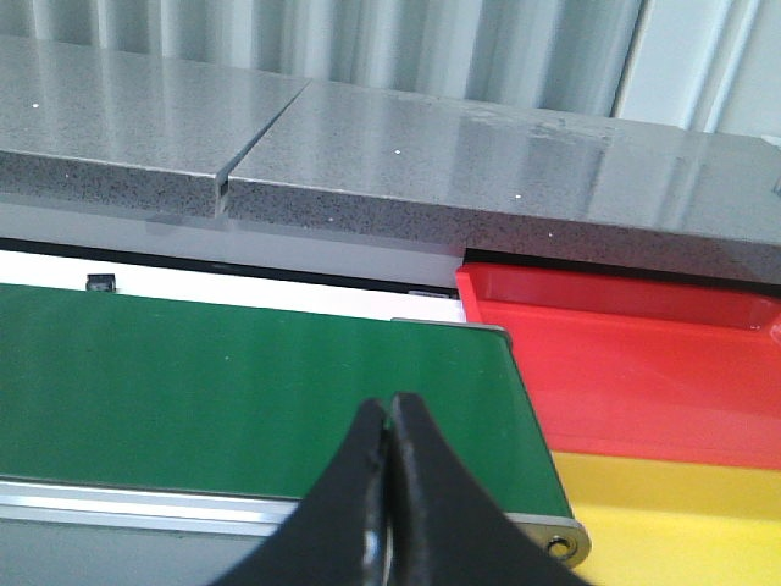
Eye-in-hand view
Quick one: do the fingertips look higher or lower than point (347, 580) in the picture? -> Higher.
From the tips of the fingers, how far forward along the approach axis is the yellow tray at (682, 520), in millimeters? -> ~180 mm.
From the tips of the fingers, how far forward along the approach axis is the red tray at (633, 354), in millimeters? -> ~362 mm.
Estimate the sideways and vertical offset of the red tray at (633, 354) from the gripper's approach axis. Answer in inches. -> 8.0 in to the right, 6.7 in down.
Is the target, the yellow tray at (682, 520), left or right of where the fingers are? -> Right.
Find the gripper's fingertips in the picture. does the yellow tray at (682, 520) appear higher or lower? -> Lower.
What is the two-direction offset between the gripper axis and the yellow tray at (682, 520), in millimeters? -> 165 mm to the right, 181 mm down.
